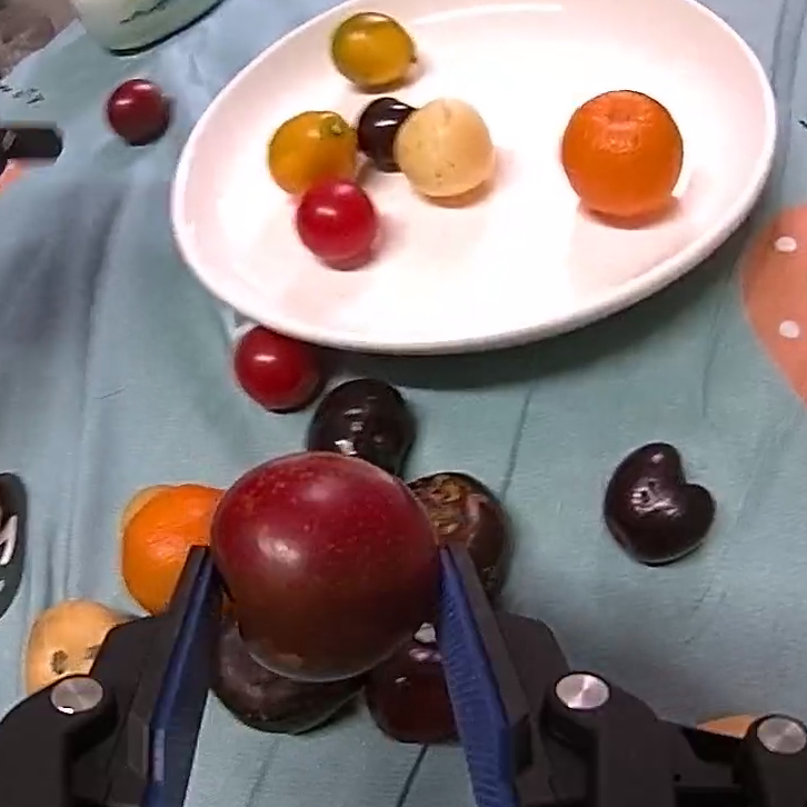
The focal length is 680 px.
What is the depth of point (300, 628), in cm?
10.1
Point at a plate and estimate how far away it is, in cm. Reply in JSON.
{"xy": [522, 39], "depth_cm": 30.1}
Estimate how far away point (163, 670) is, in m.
0.084
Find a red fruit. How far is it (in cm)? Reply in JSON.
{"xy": [326, 550], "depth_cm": 10.2}
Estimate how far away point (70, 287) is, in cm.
33.3
